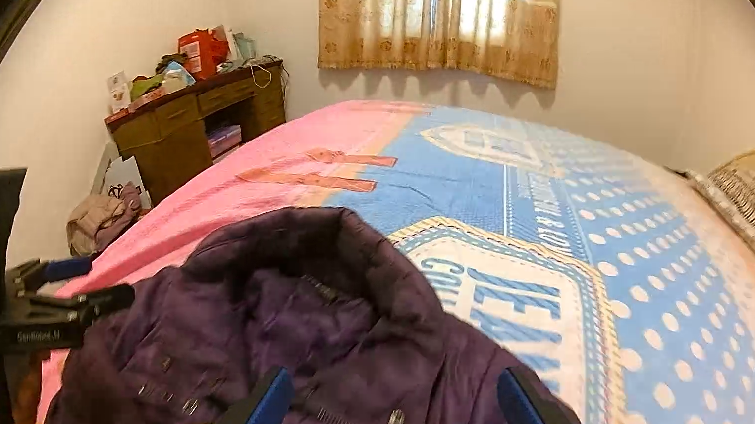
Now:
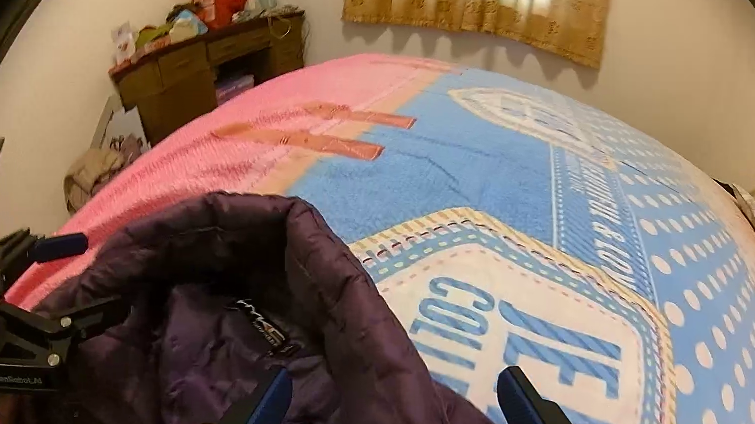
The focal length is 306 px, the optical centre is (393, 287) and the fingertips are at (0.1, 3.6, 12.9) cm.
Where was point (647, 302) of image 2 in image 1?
[582, 262]
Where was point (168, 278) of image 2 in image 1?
[250, 265]
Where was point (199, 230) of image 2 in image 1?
[278, 230]
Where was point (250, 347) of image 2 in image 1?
[315, 300]
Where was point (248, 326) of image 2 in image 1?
[312, 289]
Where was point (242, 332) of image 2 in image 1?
[309, 292]
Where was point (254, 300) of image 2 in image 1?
[312, 275]
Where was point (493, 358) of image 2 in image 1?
[466, 299]
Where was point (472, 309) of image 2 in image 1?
[450, 273]
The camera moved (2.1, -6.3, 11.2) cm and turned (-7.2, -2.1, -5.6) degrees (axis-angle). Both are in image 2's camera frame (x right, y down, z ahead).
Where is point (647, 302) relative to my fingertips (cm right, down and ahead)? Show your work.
Same point in image 1: (582, 262)
Lens distortion: too large to triangulate
Depth ≈ 21.1 cm
Right of the camera ≈ 23.8 cm
Down from the camera ≈ 1.4 cm
From the fingertips = (right, down, depth) − fingertips = (23.8, 1.4, 21.1) − (0.1, 3.6, 12.9) = (23.7, -2.2, 8.2) cm
Would the fingertips close on that exact spot? no
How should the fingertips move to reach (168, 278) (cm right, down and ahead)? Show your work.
Same point in image 1: (250, 265)
Lens distortion: too large to triangulate
Depth ≈ 14.9 cm
Right of the camera ≈ -13.7 cm
Down from the camera ≈ -0.5 cm
From the fingertips = (right, down, depth) − fingertips = (-13.7, -0.5, 14.9) − (0.1, 3.6, 12.9) = (-13.8, -4.1, 2.0) cm
Would the fingertips close on that exact spot? no
